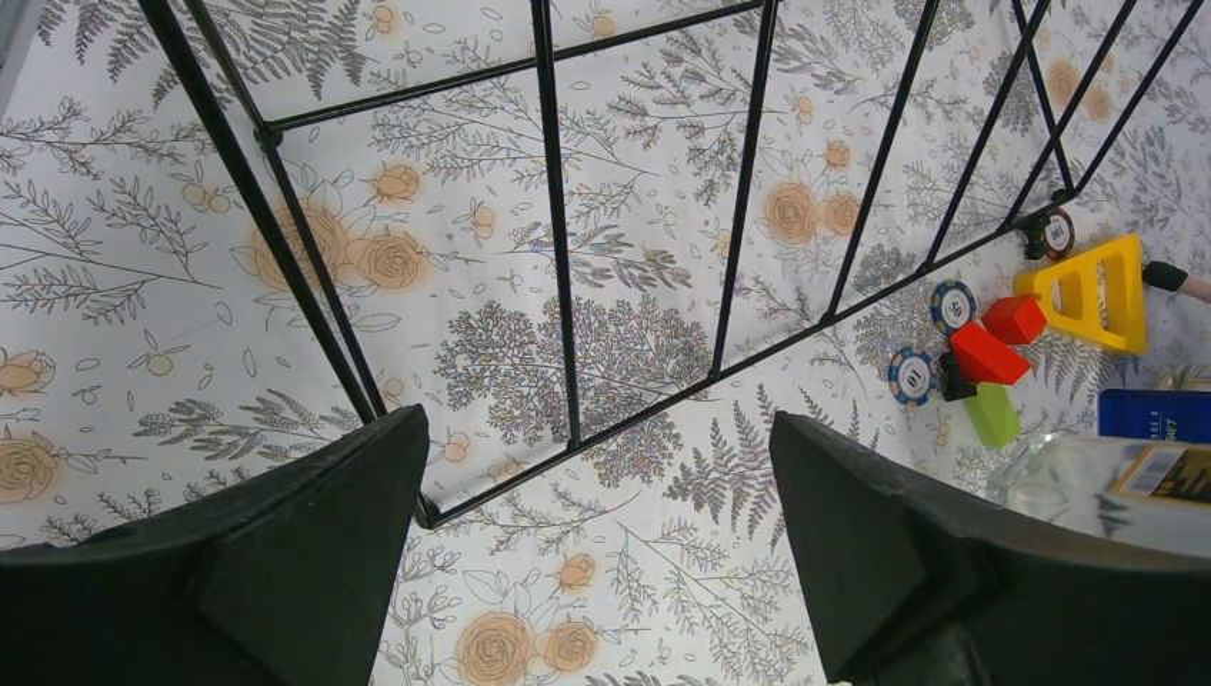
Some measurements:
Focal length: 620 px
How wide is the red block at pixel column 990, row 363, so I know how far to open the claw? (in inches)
1.3 inches

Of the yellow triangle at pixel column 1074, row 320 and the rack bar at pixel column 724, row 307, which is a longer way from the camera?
The yellow triangle

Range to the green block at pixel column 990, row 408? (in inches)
16.6 inches

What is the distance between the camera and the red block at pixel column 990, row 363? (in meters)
0.410 meters

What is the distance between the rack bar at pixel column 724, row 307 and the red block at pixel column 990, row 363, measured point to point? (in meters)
0.212 meters

